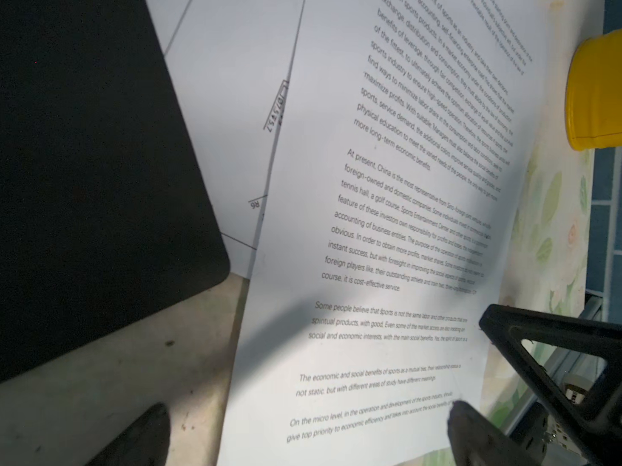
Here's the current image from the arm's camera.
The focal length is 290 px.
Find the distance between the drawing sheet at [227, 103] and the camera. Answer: 9.5 centimetres
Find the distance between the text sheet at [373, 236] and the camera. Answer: 13.7 centimetres
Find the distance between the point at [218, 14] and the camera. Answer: 9.1 centimetres
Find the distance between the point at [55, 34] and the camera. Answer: 7.0 centimetres
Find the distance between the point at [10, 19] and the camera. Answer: 6.6 centimetres
